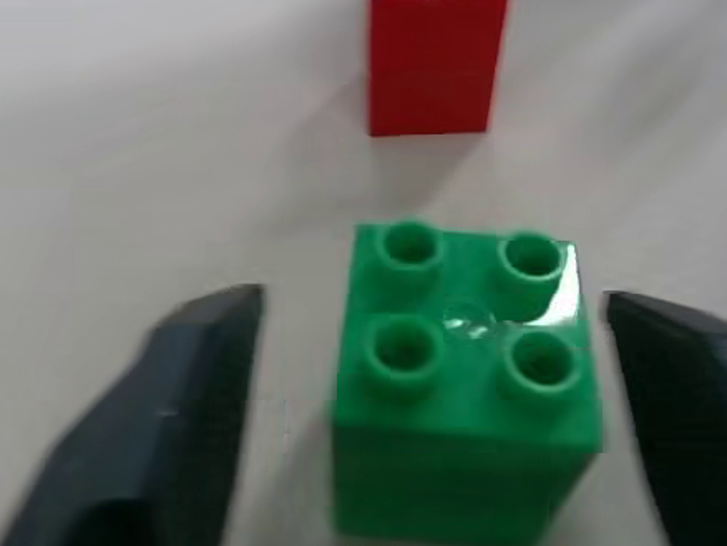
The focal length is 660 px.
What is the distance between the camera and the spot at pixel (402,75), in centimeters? I'd estimate 15.8 centimeters.
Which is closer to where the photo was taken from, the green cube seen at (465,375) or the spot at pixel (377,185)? That would be the green cube seen at (465,375).
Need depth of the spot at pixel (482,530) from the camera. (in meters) 0.095 meters from the camera.
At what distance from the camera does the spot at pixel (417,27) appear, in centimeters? Maybe 14.9 centimeters.
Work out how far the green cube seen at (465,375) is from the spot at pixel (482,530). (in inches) Just about 1.1 inches.
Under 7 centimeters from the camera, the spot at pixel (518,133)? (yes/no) No.
